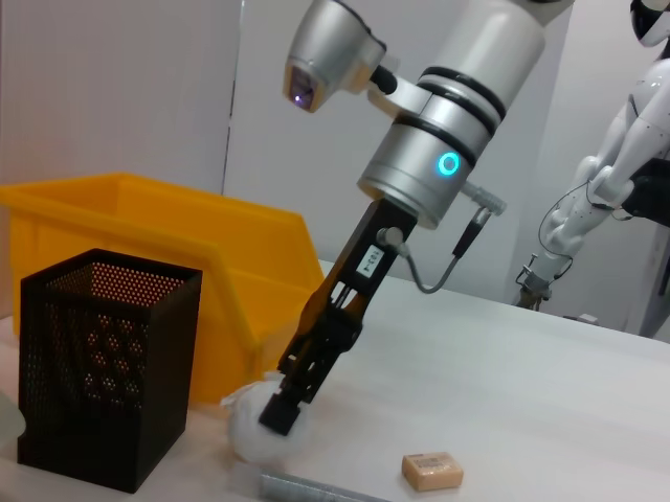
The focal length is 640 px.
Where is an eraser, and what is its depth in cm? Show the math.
Pixel: (426, 471)
Opposite edges: (403, 474), (462, 469)
Size in pixels = sqrt((462 - 403)^2 + (474 - 469)^2) = 59 px
Real size ≈ 3.6 cm
Distance = focal length * real size / size in pixels = 640 * 3.6 / 59 = 39.1 cm
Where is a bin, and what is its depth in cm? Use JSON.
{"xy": [252, 250], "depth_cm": 54.3}
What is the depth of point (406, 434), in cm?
45.4
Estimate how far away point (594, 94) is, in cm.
228.1
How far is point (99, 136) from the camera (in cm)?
60.4
